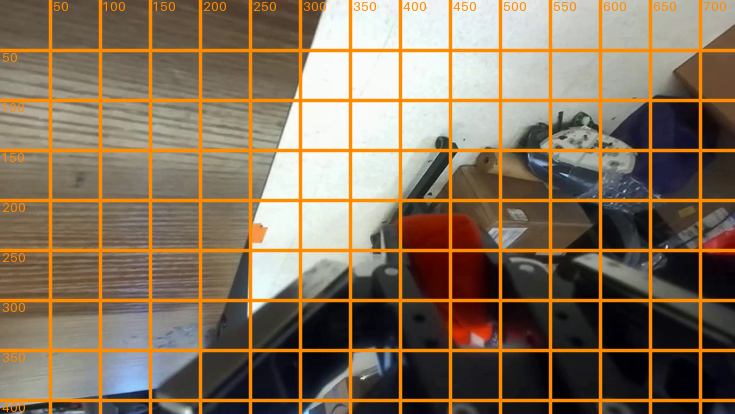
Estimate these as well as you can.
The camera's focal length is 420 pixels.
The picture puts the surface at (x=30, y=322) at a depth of 23 centimetres.
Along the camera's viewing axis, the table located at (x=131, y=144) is 15 centimetres out.
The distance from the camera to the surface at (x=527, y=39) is 79 centimetres.
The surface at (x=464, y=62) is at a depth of 79 centimetres.
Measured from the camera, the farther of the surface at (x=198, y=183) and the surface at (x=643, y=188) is the surface at (x=643, y=188).
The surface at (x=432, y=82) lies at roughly 81 centimetres from the camera.
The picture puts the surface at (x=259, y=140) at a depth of 17 centimetres.
